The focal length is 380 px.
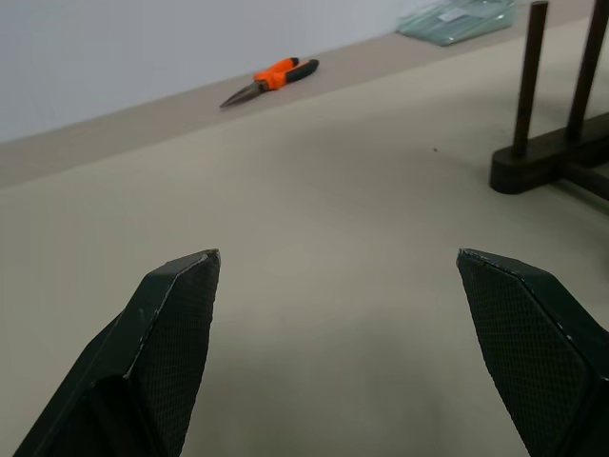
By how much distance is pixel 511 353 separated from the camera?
77 millimetres

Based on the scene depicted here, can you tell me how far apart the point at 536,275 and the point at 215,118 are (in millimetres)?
408

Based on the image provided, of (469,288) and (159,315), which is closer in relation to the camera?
(159,315)

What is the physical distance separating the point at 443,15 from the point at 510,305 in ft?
1.946

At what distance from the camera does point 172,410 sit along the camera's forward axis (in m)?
0.068

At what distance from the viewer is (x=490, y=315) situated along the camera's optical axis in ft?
0.282

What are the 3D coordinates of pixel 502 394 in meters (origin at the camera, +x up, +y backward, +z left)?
(-0.036, -0.081, -0.043)

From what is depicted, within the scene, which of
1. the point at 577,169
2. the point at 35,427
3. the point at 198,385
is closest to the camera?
the point at 35,427

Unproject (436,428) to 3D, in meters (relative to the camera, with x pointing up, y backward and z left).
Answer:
(-0.044, -0.081, -0.029)

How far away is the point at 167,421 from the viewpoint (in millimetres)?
66

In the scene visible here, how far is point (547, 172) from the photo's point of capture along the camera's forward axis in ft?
0.700

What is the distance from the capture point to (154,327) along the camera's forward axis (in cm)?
6.3

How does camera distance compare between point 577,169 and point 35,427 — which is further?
point 577,169

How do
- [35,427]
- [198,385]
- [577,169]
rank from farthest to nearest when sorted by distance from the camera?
[577,169] → [198,385] → [35,427]

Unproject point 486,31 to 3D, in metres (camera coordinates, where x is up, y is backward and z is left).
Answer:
(0.258, -0.487, -0.238)

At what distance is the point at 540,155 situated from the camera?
21.0 cm

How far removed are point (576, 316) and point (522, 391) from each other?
0.062 feet

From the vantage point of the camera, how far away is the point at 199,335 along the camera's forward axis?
0.084m

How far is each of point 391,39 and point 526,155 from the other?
43.0 centimetres

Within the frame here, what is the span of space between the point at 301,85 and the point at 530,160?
323mm

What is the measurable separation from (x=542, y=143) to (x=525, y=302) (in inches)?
7.42

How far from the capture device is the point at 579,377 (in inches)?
2.30
